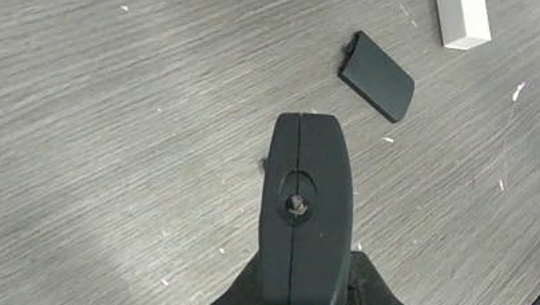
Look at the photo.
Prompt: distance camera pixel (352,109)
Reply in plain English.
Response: Roughly 37.0 centimeters from the viewpoint.

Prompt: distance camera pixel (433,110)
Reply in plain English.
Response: Roughly 41.4 centimeters from the viewpoint.

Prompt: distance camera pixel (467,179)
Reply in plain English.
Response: Roughly 42.0 centimeters from the viewpoint.

